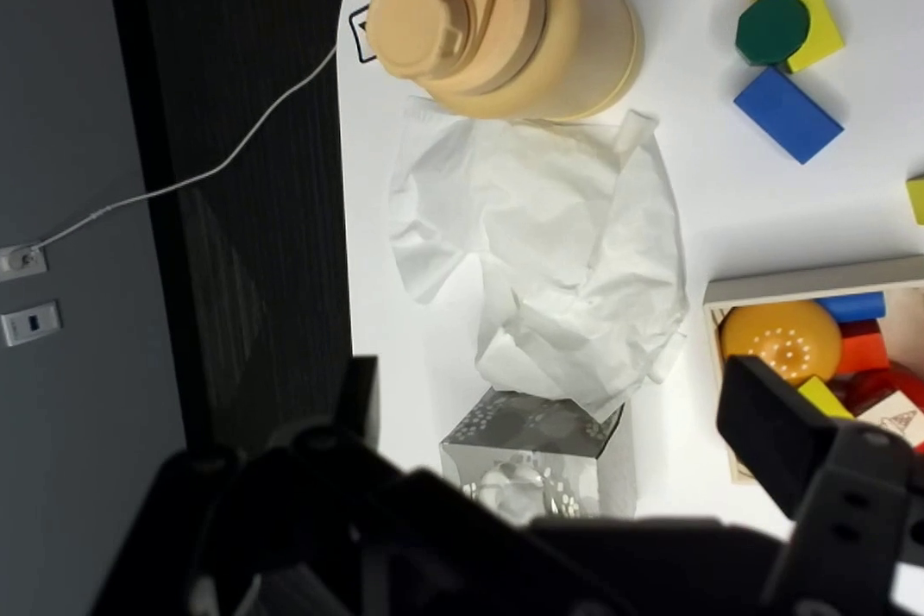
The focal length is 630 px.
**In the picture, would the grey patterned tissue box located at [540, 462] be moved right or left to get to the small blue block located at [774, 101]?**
Right

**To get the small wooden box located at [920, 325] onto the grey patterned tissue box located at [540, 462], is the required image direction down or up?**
Down

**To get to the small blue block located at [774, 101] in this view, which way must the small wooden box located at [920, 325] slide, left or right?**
Left

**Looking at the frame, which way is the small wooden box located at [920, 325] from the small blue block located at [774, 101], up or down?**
Down

